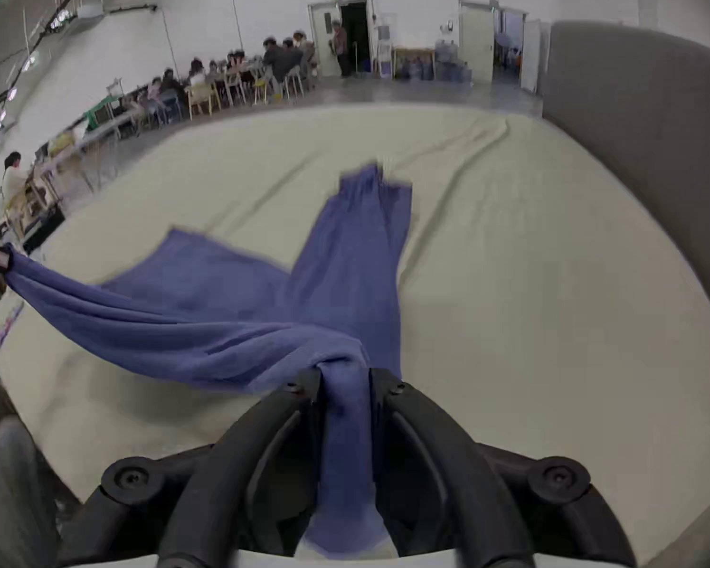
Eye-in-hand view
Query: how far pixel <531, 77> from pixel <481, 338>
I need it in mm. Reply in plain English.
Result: My estimate is 7144 millimetres.
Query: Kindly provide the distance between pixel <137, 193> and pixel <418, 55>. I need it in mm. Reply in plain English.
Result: That's roughly 6455 millimetres.
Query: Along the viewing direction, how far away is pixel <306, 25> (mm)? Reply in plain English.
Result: The camera is 4458 millimetres from pixel <306, 25>.
